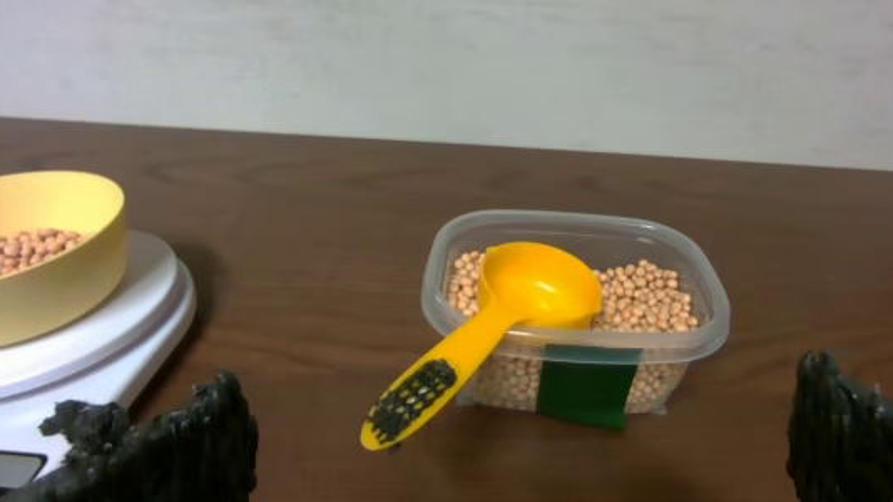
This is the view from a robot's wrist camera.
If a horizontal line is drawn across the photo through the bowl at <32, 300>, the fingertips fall below it.
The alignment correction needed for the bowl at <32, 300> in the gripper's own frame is 22.5 cm to the left and 6.4 cm down.
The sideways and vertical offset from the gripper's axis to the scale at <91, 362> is 21.1 cm to the left and 10.1 cm down.
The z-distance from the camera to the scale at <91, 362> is 27.1 cm.
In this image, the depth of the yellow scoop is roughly 29.0 cm.
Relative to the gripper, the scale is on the left.
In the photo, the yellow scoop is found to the right of the gripper.
